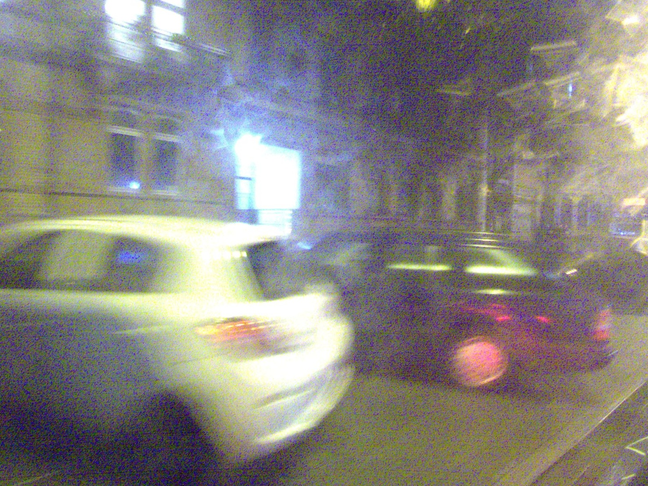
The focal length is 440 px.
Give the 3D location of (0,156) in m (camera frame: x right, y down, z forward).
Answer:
(-7.07, -1.82, 9.00)

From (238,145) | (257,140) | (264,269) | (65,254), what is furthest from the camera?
(238,145)

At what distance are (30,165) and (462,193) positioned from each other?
19.6 meters

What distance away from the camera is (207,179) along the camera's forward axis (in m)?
12.3

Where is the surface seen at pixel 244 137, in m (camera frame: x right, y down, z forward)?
(-2.48, -3.19, 13.45)

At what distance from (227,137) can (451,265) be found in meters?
10.0

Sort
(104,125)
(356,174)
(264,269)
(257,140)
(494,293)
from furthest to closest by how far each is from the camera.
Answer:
1. (356,174)
2. (257,140)
3. (104,125)
4. (494,293)
5. (264,269)

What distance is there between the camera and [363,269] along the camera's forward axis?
4.43m

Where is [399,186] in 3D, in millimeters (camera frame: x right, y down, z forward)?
(3908, -2838, 23052)

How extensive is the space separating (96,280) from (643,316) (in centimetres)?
914

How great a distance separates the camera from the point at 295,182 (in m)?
15.7

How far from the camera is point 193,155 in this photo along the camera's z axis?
39.3 ft

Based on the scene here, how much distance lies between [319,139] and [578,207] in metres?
27.2

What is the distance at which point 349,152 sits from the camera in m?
16.6

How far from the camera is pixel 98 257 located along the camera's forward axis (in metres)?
2.77

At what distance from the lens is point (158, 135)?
11455 mm

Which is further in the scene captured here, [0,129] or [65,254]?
[0,129]

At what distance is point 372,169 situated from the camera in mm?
19247

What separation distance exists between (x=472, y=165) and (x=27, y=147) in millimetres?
19969

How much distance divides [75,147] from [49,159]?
64cm

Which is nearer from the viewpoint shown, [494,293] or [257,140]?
[494,293]

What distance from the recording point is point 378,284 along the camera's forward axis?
16.7ft

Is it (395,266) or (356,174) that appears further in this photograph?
(356,174)
